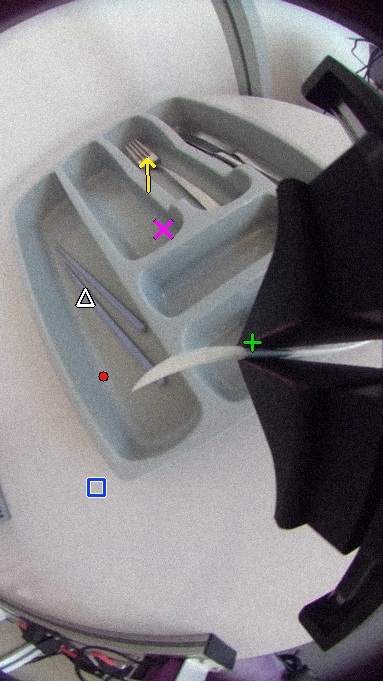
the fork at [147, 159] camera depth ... 23 centimetres
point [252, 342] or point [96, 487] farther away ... Point [96, 487]
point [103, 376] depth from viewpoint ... 20 centimetres
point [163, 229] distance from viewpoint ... 21 centimetres
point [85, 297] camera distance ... 23 centimetres
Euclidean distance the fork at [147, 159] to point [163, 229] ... 13 centimetres
